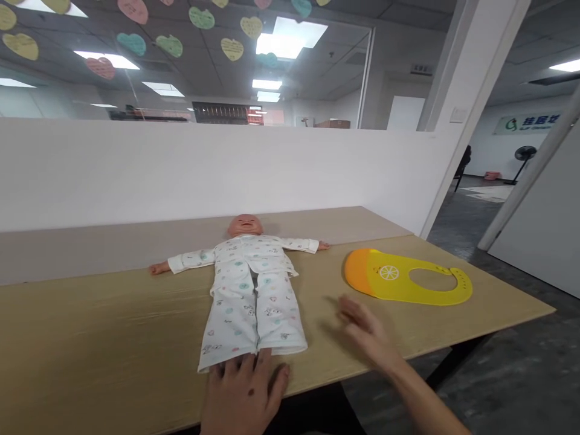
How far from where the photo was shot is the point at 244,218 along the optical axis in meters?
0.68

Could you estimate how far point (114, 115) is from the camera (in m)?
4.07

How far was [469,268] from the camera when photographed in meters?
0.52

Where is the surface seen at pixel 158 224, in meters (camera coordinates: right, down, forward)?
(-0.437, 0.032, 0.700)

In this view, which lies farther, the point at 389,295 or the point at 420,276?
the point at 420,276

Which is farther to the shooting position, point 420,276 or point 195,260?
point 195,260

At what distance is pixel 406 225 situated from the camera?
127.1cm

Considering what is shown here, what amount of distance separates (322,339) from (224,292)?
0.22 metres

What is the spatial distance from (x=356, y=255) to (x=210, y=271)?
42.2cm

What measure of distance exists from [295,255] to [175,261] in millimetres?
332

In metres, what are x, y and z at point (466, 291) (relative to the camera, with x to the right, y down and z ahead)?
(0.418, 0.232, 0.439)

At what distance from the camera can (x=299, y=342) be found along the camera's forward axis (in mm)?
331

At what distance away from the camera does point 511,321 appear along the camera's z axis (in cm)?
35.7

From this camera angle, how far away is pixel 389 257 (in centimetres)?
57.8

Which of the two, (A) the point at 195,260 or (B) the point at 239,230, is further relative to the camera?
(B) the point at 239,230

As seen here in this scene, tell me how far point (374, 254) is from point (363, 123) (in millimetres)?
2268

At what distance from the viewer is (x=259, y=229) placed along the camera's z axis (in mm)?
675

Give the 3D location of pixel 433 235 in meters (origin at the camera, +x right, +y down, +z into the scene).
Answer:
(1.515, 0.261, 1.984)

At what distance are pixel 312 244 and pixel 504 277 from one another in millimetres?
1849

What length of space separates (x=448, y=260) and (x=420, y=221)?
815 mm

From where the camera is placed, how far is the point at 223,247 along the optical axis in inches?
22.56
